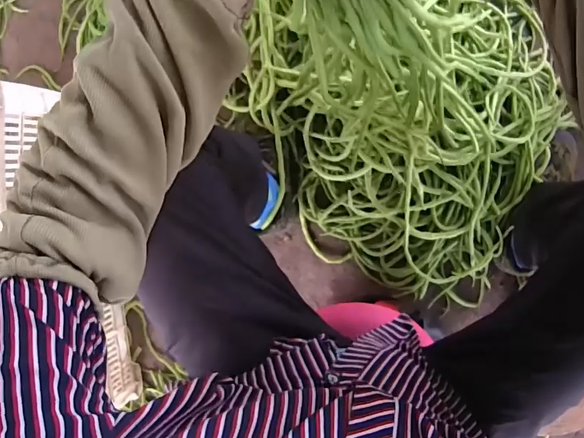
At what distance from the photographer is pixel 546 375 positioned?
30.1 centimetres

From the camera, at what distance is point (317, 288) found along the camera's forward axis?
28.87 inches

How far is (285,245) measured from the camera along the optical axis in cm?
73.7

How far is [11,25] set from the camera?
2.622 feet

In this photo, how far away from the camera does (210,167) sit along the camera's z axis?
0.37 m

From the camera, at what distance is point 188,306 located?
36.2cm

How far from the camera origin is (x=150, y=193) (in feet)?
0.90
